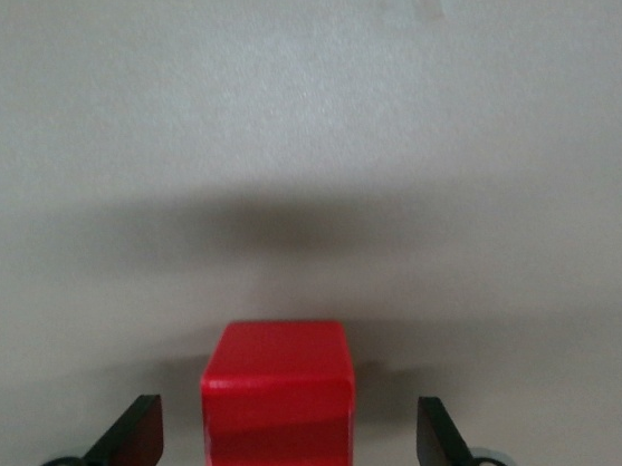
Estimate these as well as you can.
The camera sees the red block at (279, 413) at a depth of 14 cm.
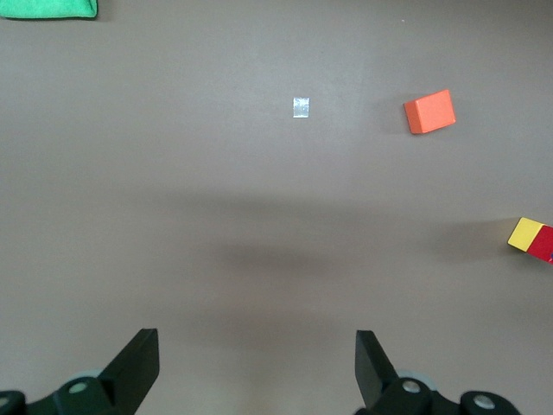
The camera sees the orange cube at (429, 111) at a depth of 48 cm.
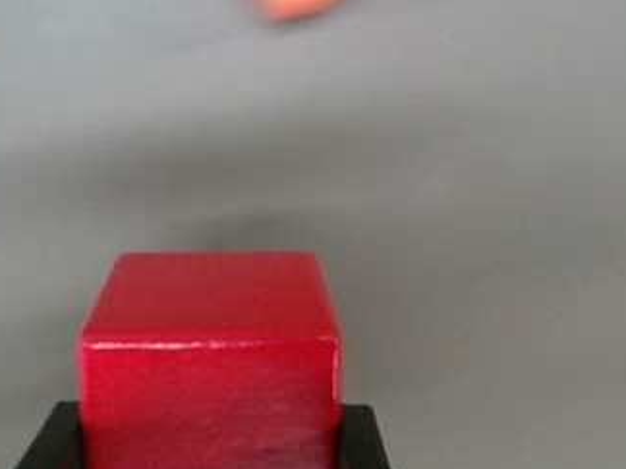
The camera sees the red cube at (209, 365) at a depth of 15 cm.
